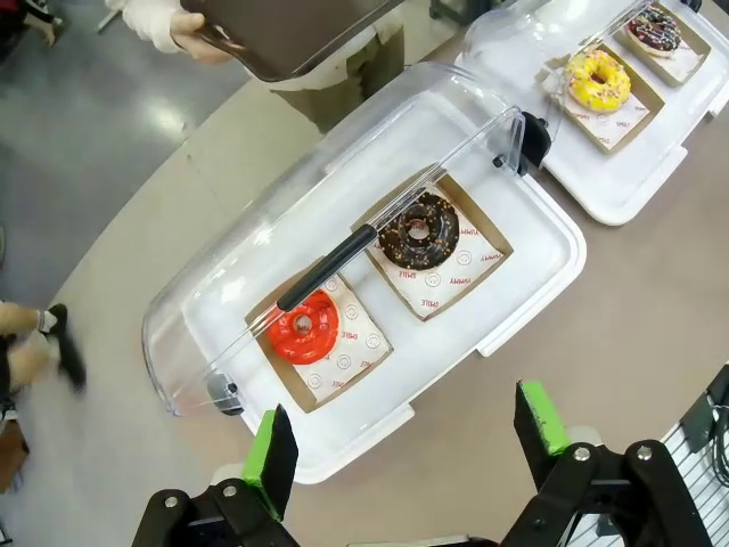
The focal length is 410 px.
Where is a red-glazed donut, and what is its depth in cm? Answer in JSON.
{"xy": [302, 336], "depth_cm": 47.4}
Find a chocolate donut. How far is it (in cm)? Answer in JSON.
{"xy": [654, 29], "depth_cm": 40.8}
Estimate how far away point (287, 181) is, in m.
0.368
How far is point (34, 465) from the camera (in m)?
1.765
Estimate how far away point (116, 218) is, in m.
1.747
